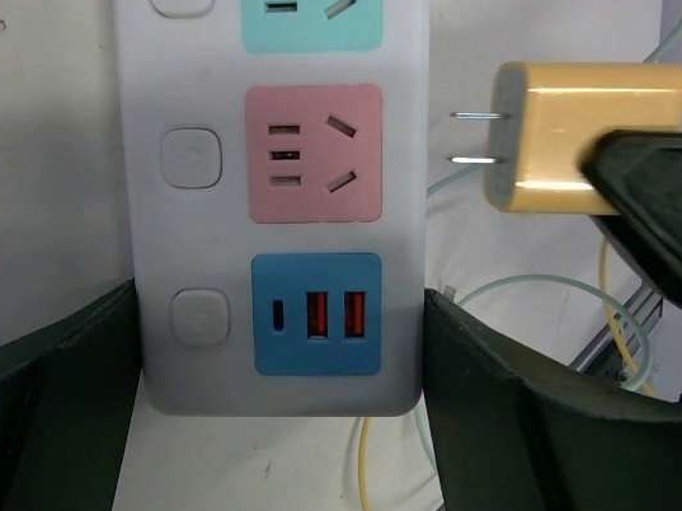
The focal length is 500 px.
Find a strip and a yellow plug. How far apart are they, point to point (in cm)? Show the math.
Strip: at (283, 172), depth ≈ 12.9 cm
Yellow plug: at (581, 139), depth ≈ 12.7 cm
Offset in the image plane ≈ 7.7 cm
Depth offset = 12.9 - 12.7 = 0.2 cm
Straight-line distance = √(offset in the image plane² + depth offset²) = √(7.7² + 0.2²) = 7.7 cm
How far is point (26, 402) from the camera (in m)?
0.08
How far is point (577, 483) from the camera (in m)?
0.06
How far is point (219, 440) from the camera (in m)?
0.18
